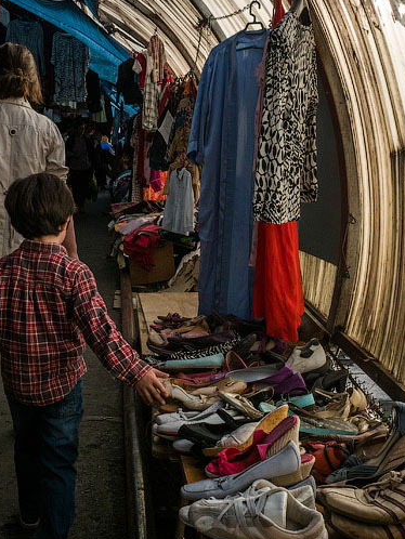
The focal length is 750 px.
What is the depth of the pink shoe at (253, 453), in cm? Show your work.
Opposite edges: (208, 475), (299, 421)
Physical size parallel to the image plane ≈ 39.1 cm
Apparent size = √((299 − 208)² + (475 − 421)²) = 106 px
Distance from the camera = focal length × physical size / apparent size = 750 × 39.1 / 106 = 276.7 cm
